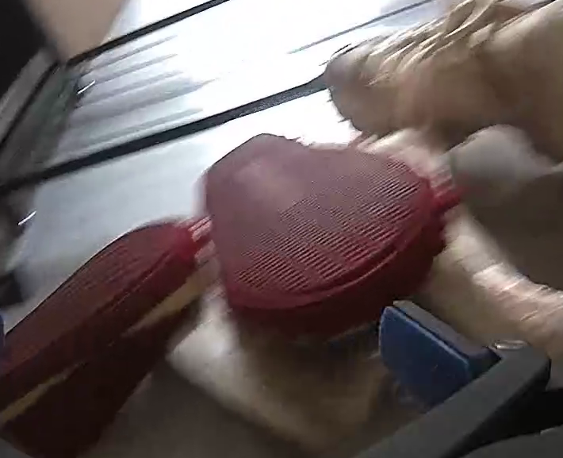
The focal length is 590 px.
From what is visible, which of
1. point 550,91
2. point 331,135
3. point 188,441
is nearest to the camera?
point 550,91

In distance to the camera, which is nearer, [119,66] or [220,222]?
[220,222]

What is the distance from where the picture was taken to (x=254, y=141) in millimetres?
455

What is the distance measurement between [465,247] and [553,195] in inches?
5.63

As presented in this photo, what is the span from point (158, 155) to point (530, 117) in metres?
0.431

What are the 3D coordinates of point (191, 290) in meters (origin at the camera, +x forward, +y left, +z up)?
(0.337, 0.051, -0.036)

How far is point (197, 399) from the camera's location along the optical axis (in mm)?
372

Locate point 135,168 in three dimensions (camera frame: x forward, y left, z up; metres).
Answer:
(0.608, 0.153, 0.063)

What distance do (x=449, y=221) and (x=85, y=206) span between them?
44.3 centimetres

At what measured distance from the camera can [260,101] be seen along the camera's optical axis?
0.523 metres

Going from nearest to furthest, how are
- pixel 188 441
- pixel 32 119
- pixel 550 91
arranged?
pixel 550 91 < pixel 188 441 < pixel 32 119

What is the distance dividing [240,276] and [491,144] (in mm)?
259

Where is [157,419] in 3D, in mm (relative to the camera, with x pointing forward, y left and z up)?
(370, 78, -126)

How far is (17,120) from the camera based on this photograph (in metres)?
0.730

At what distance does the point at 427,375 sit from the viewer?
0.112 meters

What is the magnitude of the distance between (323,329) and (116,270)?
0.162 m

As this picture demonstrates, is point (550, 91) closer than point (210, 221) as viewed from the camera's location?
Yes

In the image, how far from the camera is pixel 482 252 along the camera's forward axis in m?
0.298

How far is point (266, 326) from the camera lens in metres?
0.261

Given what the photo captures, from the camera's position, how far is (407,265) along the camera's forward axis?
0.232m

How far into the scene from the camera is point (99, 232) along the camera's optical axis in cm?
54.8

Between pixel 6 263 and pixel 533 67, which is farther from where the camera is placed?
pixel 6 263
